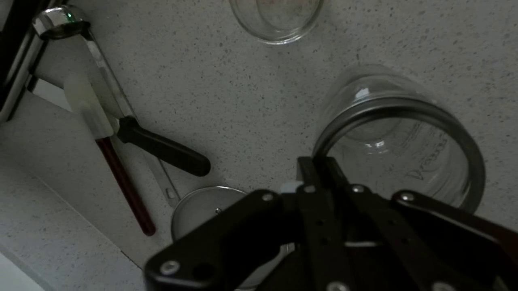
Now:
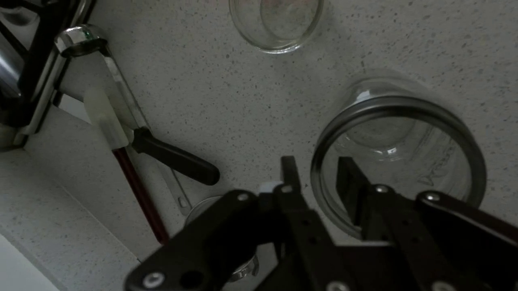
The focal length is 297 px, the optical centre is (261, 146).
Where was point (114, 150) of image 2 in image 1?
[97, 140]
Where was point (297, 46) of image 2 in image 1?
[297, 37]
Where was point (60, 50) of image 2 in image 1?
[39, 32]
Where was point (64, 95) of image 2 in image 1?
[40, 80]
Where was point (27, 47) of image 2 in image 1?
[1, 28]
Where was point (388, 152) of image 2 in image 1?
[376, 145]
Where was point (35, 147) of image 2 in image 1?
[7, 136]
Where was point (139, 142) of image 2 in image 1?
[125, 132]
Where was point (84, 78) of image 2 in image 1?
[63, 63]
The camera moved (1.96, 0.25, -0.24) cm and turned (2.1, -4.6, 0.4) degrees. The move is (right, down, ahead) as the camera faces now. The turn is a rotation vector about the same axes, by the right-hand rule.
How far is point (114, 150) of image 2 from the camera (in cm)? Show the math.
Match in image 1: (97, 140)
Lens distortion: small
With the camera's turn undone = (97, 140) rotated by (-2.1, 4.6, -0.4) degrees = (127, 152)
Disparity in x = 127 - 114 = 13 px
Pixels from centre = 127 - 261 = -134 px
Depth = (focal length * move right - pixels from centre * move ahead) / disparity = (297 * 1.96 - (-134) * (-0.24)) / 13 = (582.12 - 32.16) / 13 = 549.96 / 13 = 42.3 cm
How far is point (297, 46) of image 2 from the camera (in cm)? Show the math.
Match in image 1: (297, 37)
Lens distortion: small
With the camera's turn undone = (297, 37) rotated by (-2.1, 4.6, -0.4) degrees = (320, 48)
Disparity in x = 320 - 297 = 23 px
Pixels from centre = 320 - 261 = 59 px
Depth = (focal length * move right - pixels from centre * move ahead) / disparity = (297 * 1.96 - 59 * (-0.24)) / 23 = (582.12 - (-14.16)) / 23 = 596.28 / 23 = 25.9 cm
